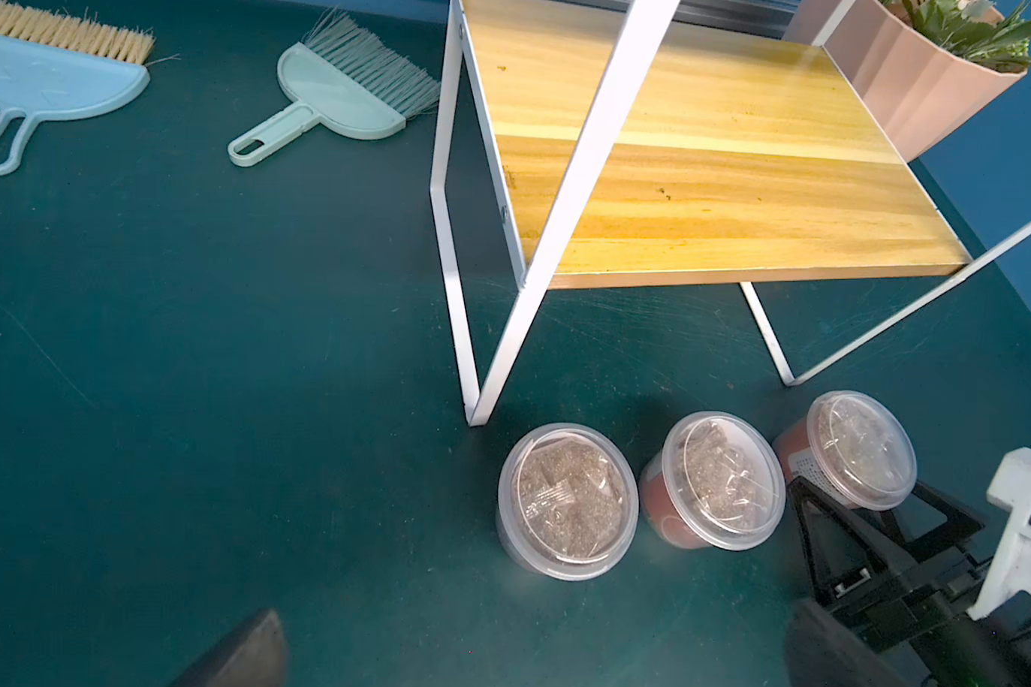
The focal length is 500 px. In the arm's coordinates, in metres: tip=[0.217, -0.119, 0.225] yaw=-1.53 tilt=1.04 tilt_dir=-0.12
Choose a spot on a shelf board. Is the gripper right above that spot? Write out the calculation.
Shelf board: pixel (757, 183)
Going straight down, the gripper lands at: (427, 638)
Offset right in the image ≈ 0.144 m
Offset up in the image ≈ 0.201 m
Image right, in the arm's axes = (cos(yaw), sin(yaw)) = (cos(-1.53), sin(-1.53)) = (0.041, -0.999)
Image up, in the arm's axes = (-sin(yaw), cos(yaw)) = (0.999, 0.041)
Move = offset right × image right + offset up × image up = 0.144 × (0.041, -0.999) + 0.201 × (0.999, 0.041) = (0.207, -0.136) m
New position = tip + move = (0.217, -0.119) + (0.207, -0.136) = (0.424, -0.255) m
Length of the move = √(0.207² + (-0.136)²) = 0.248 m
Lined up (within 0.02 m)? 0.248 ≥ 0.02, so no
